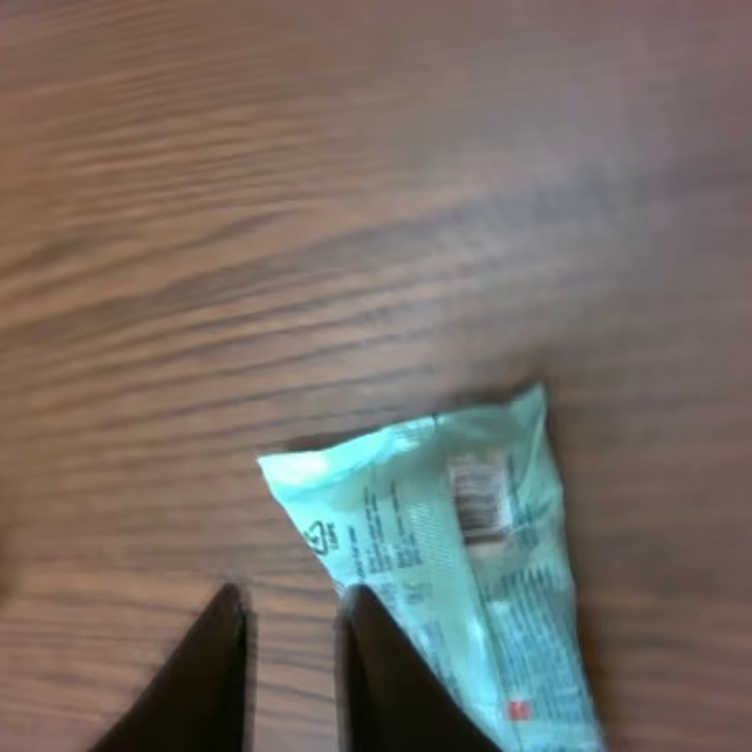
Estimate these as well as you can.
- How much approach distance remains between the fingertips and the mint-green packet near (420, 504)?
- 0.082 m ahead.
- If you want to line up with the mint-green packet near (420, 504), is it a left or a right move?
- Pretty sure it's right.
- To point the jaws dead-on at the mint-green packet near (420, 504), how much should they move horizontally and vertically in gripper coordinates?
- It's 0.035 m to the right and 0.039 m down in the gripper's frame.
